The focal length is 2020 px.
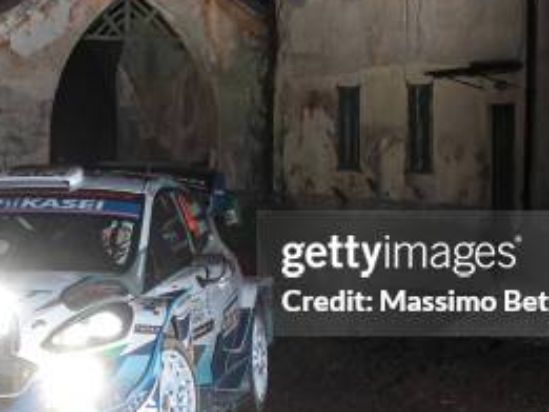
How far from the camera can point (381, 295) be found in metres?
21.8

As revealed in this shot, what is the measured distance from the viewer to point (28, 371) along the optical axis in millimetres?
10197

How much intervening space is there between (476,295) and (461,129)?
11600mm

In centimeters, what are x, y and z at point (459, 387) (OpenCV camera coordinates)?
(132, 130, 1465)

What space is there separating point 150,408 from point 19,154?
2768 cm

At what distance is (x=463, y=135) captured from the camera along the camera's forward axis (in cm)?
3319

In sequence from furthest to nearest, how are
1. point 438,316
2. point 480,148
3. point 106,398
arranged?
point 480,148 → point 438,316 → point 106,398

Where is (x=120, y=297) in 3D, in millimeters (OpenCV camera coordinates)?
(-803, 479, 10581)

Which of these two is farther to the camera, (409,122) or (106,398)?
(409,122)

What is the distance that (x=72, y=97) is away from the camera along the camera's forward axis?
46.0 meters

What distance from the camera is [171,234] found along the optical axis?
12094mm

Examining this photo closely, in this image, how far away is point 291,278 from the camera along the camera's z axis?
74.5 feet

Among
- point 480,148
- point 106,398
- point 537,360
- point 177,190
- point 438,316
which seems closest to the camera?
point 106,398

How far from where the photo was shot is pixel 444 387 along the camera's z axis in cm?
1466

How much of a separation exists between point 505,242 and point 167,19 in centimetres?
1595

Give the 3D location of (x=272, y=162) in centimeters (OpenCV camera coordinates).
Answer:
(-4, -83, 3895)

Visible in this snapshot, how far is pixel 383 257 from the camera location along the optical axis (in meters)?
23.3

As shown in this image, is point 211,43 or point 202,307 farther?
point 211,43

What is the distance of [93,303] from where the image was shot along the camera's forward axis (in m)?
10.5

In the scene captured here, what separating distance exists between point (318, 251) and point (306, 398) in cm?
970

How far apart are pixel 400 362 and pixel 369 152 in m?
19.2

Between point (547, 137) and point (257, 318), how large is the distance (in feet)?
62.4

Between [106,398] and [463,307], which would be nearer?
[106,398]
